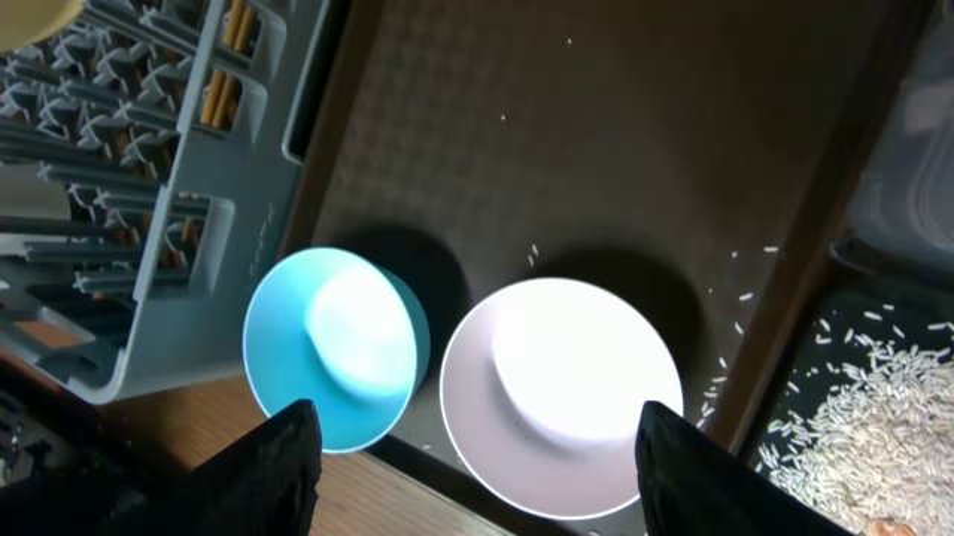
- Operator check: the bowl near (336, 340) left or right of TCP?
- Left
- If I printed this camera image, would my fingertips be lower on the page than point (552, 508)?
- No
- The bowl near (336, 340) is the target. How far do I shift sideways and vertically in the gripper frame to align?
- Left 0.094 meters, then down 0.112 meters
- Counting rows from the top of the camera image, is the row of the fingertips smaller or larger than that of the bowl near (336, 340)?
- Larger
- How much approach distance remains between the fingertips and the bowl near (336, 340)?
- Approximately 0.207 meters
